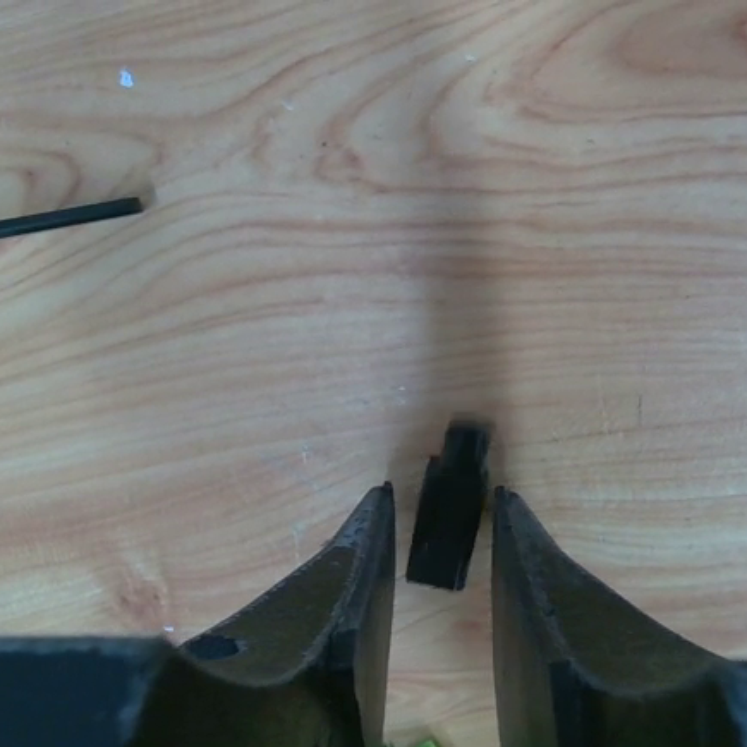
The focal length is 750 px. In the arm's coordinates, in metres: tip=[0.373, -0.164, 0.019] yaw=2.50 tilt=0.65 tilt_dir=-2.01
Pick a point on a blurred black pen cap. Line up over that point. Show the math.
Blurred black pen cap: at (447, 516)
Where the gripper would land: (446, 505)
Gap right in the picture ~ 0.001 m
Gap up in the picture ~ -0.001 m
Picture right, in the arm's axes = (cos(yaw), sin(yaw)) = (cos(2.50), sin(2.50)) = (-0.801, 0.598)
Picture up, in the arm's axes = (-sin(yaw), cos(yaw)) = (-0.598, -0.801)
Move = gap right * picture right + gap up * picture up = 0.001 * (-0.801, 0.598) + (-0.001) * (-0.598, -0.801) = (0.000, 0.001) m
Goal = tip + move = (0.373, -0.164) + (0.000, 0.001) = (0.373, -0.163) m
Length of the move = sqrt(0.000**2 + 0.001**2) = 0.001 m
Already lined up (within 0.02 m)? 0.001 < 0.02, so yes
